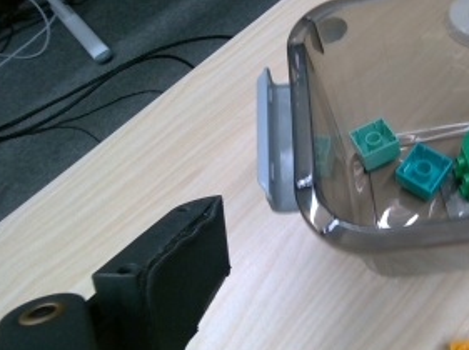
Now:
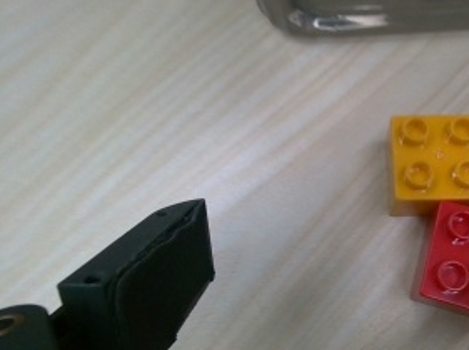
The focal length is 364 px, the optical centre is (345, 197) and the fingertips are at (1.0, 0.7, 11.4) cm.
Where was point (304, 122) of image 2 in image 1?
[395, 333]
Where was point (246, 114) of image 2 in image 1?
[360, 329]
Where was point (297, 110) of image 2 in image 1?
[390, 325]
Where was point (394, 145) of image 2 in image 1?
out of view
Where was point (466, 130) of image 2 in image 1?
out of view
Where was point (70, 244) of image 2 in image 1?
out of view
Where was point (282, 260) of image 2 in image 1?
out of view
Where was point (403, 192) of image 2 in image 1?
out of view
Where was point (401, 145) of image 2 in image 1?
out of view
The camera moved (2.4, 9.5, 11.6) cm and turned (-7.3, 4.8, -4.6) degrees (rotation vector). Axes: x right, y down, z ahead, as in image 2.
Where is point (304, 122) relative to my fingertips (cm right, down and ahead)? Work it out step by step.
In image 1: (395, 333)
Lens distortion: small
Corrected for the turn = (395, 333) rotated by (7.3, -4.8, 4.6) degrees = (354, 284)
Parallax in y = 284 − 122 = 162 px
Pixels from centre = 284 − 197 = 87 px
Depth = (focal length × move down − pixels from centre × move ahead) ÷ parallax = (364 × 9.5 − 87 × 11.6) ÷ 162 = (3458 − 1009.2) ÷ 162 = 2448.8 ÷ 162 = 15.1 cm
Right of the camera = (x − centre x) × depth ÷ focal length = (304 − 345) × 15.1 ÷ 364 = -1.7 cm
Down from the camera = (y − centre y) × depth ÷ focal length = (122 − 197) × 15.1 ÷ 364 = -3.1 cm
From the fingertips = (right, down, depth) − fingertips = (-1.7, -3.1, 15.1) − (1.0, 0.7, 11.4) = (-2.7, -3.8, 3.7) cm
Between the fingers? no
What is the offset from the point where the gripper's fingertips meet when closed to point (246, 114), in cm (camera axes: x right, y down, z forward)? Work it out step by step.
In image 1: (360, 329)
Lens distortion: small
Corrected for the turn = (360, 329) rotated by (7.3, -4.8, 4.6) degrees = (321, 278)
Parallax in y = 278 − 114 = 164 px
Pixels from centre = 278 − 197 = 81 px
Depth = (focal length × move down − pixels from centre × move ahead) ÷ parallax = (364 × 9.5 − 81 × 11.6) ÷ 164 = (3458 − 939.6) ÷ 164 = 2518.4 ÷ 164 = 15.4 cm
Right of the camera = (x − centre x) × depth ÷ focal length = (246 − 345) × 15.4 ÷ 364 = -4.2 cm
Down from the camera = (y − centre y) × depth ÷ focal length = (114 − 197) × 15.4 ÷ 364 = -3.5 cm
From the fingertips = (right, down, depth) − fingertips = (-4.2, -3.5, 15.4) − (1.0, 0.7, 11.4) = (-5.2, -4.2, 4.0) cm
Between the fingers? no
